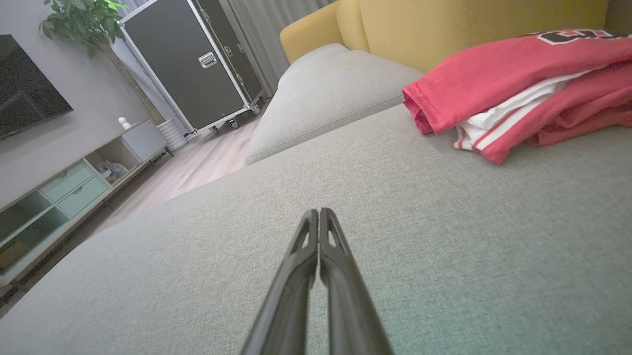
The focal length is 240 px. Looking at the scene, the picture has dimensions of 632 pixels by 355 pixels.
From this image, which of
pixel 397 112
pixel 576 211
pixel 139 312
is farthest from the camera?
pixel 397 112

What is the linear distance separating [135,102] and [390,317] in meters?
3.85

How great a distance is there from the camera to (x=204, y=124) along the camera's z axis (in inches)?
103.34

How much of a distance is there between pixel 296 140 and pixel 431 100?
402 mm

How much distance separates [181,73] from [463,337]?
291.2 cm

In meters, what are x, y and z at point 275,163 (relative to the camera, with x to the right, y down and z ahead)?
(-0.067, -0.055, 0.399)

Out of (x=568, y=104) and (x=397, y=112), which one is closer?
(x=568, y=104)

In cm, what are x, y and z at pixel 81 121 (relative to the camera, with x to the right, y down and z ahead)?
(-230.2, -74.8, 229.2)

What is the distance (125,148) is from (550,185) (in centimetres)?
303.3

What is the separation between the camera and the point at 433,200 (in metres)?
0.20

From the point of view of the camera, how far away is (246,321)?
0.605 ft

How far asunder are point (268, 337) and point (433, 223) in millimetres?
166

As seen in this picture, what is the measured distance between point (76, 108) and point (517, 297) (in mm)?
3398

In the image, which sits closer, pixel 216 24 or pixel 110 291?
pixel 110 291

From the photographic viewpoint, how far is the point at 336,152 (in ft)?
1.10

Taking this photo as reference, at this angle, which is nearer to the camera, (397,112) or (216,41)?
(397,112)

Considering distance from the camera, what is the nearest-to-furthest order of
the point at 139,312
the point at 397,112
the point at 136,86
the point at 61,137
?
the point at 139,312
the point at 397,112
the point at 61,137
the point at 136,86

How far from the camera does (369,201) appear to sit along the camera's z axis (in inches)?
9.00

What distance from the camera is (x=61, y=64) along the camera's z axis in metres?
2.23

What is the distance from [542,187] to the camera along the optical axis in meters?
0.17

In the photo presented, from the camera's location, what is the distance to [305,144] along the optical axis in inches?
17.22

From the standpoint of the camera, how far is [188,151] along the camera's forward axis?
2.73 m

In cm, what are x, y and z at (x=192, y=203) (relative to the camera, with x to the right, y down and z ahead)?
(-20.5, 1.0, 40.1)
